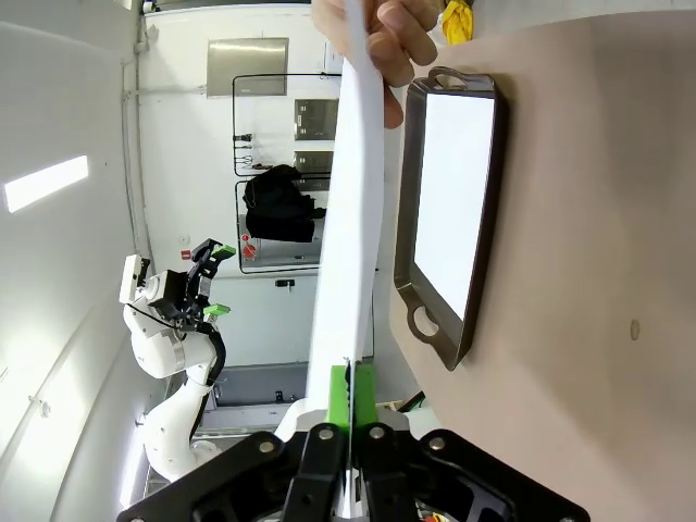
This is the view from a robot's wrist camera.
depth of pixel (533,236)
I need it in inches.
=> Estimated at 14.6 inches.
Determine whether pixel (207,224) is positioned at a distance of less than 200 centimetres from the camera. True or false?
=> False
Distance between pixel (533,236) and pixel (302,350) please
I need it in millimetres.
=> roughly 4763 millimetres
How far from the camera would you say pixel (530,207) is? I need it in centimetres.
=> Pixel (530,207) sits about 37.0 centimetres away.
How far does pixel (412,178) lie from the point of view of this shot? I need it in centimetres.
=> 65.9 centimetres or so.
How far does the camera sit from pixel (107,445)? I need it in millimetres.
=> Close to 2586 millimetres.
